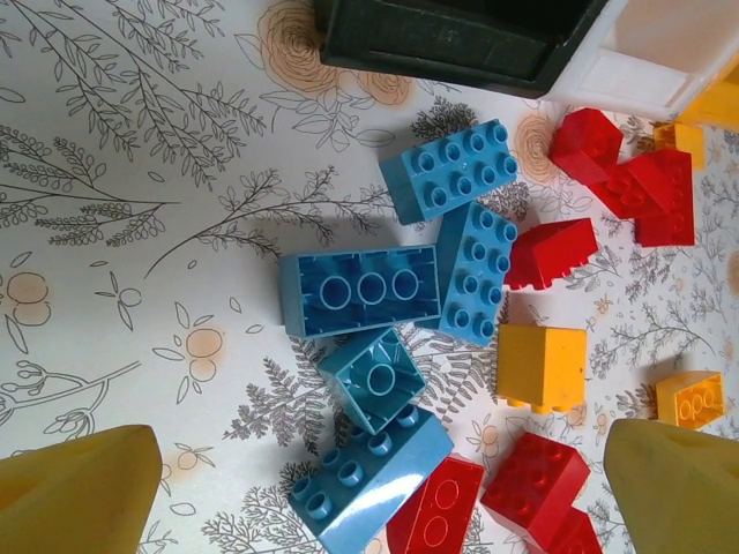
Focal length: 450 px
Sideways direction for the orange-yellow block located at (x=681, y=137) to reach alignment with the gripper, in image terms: left.
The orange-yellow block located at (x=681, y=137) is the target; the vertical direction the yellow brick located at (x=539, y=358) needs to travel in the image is up.
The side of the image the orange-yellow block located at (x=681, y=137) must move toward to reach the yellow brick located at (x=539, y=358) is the left.
